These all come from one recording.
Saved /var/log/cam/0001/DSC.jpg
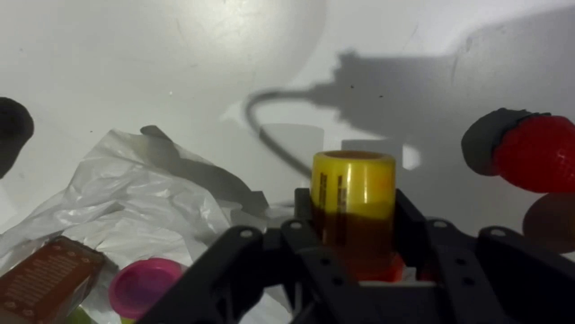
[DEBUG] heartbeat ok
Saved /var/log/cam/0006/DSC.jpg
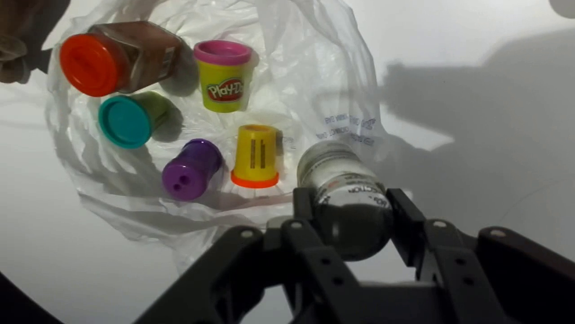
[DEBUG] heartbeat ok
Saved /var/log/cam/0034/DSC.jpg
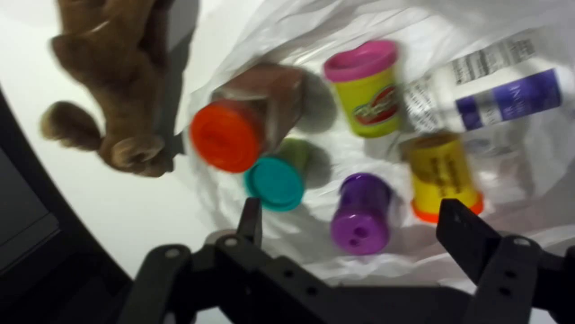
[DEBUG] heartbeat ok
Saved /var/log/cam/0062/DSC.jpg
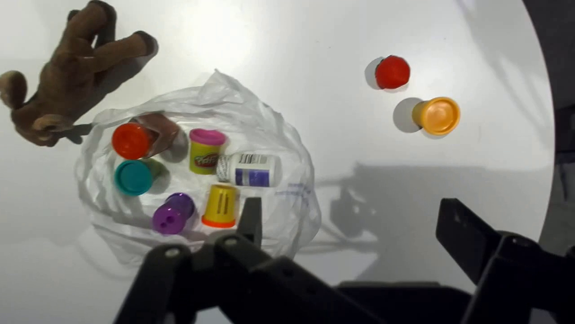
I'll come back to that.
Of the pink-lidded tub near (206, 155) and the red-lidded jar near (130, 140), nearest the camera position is the red-lidded jar.
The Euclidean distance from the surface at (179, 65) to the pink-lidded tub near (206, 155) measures 14 cm.
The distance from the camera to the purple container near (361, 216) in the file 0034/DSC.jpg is 25 cm.
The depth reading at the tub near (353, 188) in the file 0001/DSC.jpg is 14 cm.
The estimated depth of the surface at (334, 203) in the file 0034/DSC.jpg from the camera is 32 cm.
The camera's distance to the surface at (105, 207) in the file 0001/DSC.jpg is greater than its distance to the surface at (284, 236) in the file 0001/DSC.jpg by 8 cm.
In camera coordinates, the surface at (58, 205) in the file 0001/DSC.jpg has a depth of 20 cm.
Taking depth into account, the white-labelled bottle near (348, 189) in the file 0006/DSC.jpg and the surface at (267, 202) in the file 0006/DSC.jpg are 24 cm apart.
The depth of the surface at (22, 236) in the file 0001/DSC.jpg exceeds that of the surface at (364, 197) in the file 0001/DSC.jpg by 7 cm.
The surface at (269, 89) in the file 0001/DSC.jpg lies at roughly 22 cm from the camera.
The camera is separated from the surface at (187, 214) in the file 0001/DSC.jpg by 20 cm.
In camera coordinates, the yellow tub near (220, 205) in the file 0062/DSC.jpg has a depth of 48 cm.
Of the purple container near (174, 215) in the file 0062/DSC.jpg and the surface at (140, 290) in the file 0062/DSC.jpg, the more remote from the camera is the purple container near (174, 215) in the file 0062/DSC.jpg.
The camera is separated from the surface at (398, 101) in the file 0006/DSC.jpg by 32 cm.
